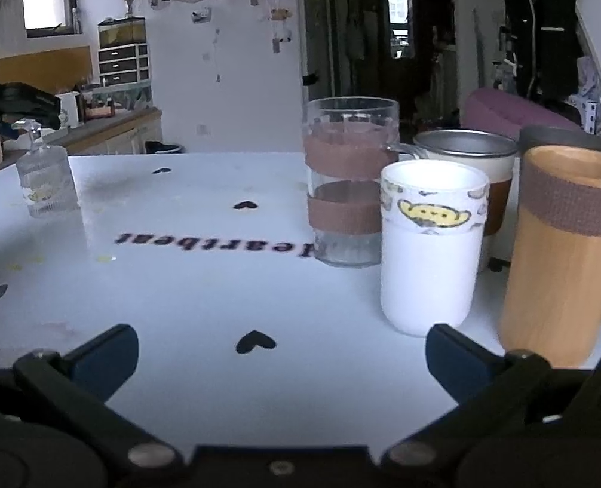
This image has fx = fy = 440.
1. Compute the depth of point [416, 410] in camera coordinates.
It's about 21.5 cm away.
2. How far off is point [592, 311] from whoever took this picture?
Approximately 20.2 cm.
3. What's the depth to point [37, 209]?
Somewhere near 49.7 cm.
